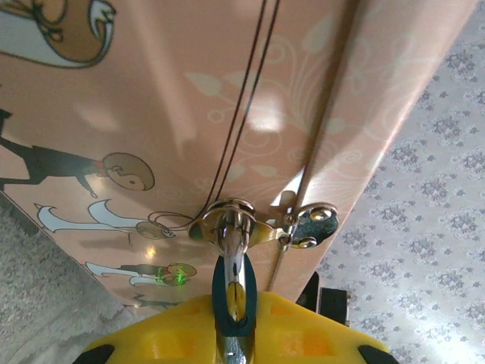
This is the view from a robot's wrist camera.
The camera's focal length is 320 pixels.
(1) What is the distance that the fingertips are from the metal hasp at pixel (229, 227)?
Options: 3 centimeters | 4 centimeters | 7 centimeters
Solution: 3 centimeters
